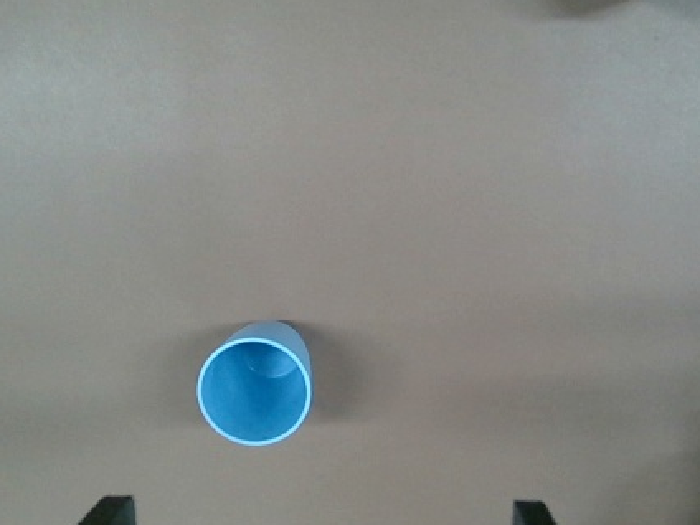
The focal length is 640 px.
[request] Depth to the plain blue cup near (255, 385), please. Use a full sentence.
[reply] The range from the camera to the plain blue cup near (255, 385) is 522 mm.
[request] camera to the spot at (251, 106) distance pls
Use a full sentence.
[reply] Looking through the camera, the spot at (251, 106) is about 519 mm away.
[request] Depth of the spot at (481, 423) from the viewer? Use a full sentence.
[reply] Measured from the camera, the spot at (481, 423) is 559 mm away.
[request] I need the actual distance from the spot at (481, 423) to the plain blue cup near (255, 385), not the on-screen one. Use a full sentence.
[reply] Measured point to point, the spot at (481, 423) and the plain blue cup near (255, 385) are 202 mm apart.
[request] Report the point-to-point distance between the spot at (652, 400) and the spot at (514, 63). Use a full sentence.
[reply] The direct distance between the spot at (652, 400) and the spot at (514, 63) works out to 317 mm.
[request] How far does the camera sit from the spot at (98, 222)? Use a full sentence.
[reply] The distance between the lens and the spot at (98, 222) is 534 mm.
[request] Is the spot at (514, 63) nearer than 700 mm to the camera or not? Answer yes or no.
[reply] Yes.
